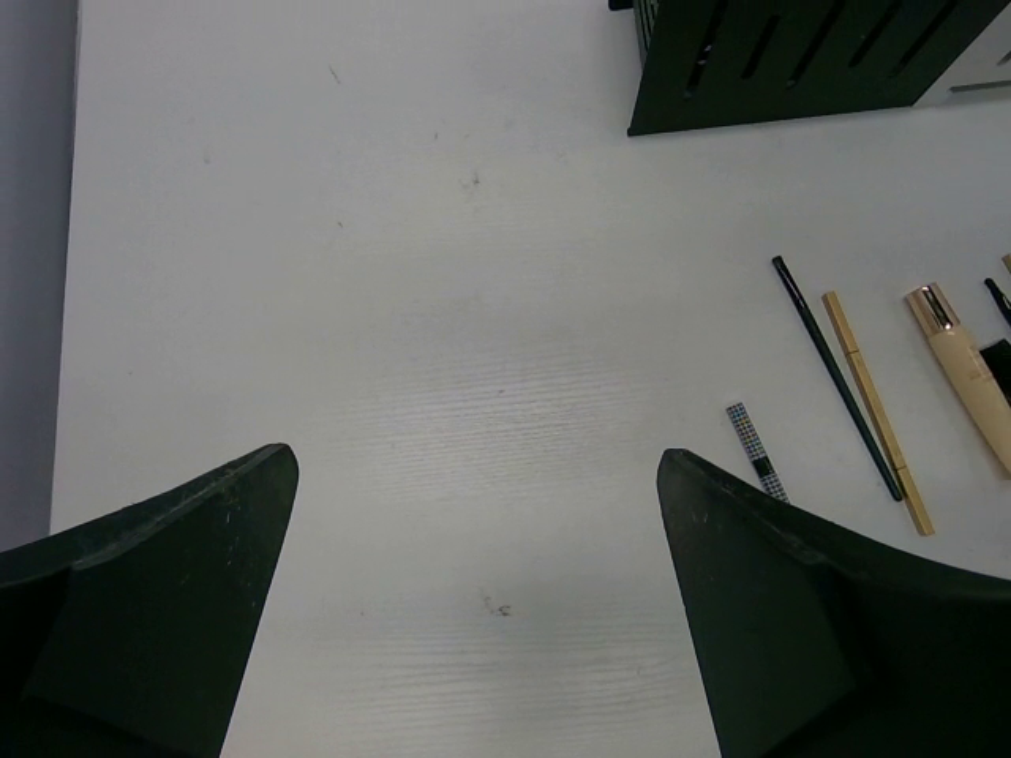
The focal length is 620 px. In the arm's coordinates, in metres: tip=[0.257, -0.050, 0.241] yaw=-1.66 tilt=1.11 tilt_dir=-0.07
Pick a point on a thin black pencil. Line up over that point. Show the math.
Thin black pencil: pixel (838, 381)
Spot straight below the gripper: (508, 501)
Error right in the picture ≈ 0.199 m
Error up in the picture ≈ 0.072 m
Picture right, in the arm's axes = (cos(yaw), sin(yaw)) = (cos(-1.66), sin(-1.66)) = (-0.089, -0.996)
Picture up, in the arm's axes = (-sin(yaw), cos(yaw)) = (0.996, -0.089)
Move = error right × picture right + error up × picture up = 0.199 × (-0.089, -0.996) + 0.072 × (0.996, -0.089) = (0.054, -0.205) m
Goal = tip + move = (0.257, -0.050) + (0.054, -0.205) = (0.311, -0.255) m
Distance to move = √(0.054² + (-0.205)²) = 0.212 m
Lined up already (within 0.02 m)? 0.212 ≥ 0.02, so no
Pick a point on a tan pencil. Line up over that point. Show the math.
Tan pencil: pixel (877, 414)
Spot straight below the gripper: (508, 501)
Error right in the picture ≈ 0.219 m
Error up in the picture ≈ 0.051 m
Picture right, in the arm's axes = (cos(yaw), sin(yaw)) = (cos(-1.66), sin(-1.66)) = (-0.089, -0.996)
Picture up, in the arm's axes = (-sin(yaw), cos(yaw)) = (0.996, -0.089)
Move = error right × picture right + error up × picture up = 0.219 × (-0.089, -0.996) + 0.051 × (0.996, -0.089) = (0.031, -0.223) m
Goal = tip + move = (0.257, -0.050) + (0.031, -0.223) = (0.288, -0.273) m
Distance to move = √(0.031² + (-0.223)²) = 0.225 m
Lined up already (within 0.02 m)? 0.225 ≥ 0.02, so no
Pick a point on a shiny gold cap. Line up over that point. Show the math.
Shiny gold cap: pixel (934, 308)
Spot straight below the gripper: (508, 501)
Error right in the picture ≈ 0.254 m
Error up in the picture ≈ 0.112 m
Picture right, in the arm's axes = (cos(yaw), sin(yaw)) = (cos(-1.66), sin(-1.66)) = (-0.089, -0.996)
Picture up, in the arm's axes = (-sin(yaw), cos(yaw)) = (0.996, -0.089)
Move = error right × picture right + error up × picture up = 0.254 × (-0.089, -0.996) + 0.112 × (0.996, -0.089) = (0.089, -0.263) m
Goal = tip + move = (0.257, -0.050) + (0.089, -0.263) = (0.346, -0.313) m
Distance to move = √(0.089² + (-0.263)²) = 0.278 m
Lined up already (within 0.02 m)? 0.278 ≥ 0.02, so no
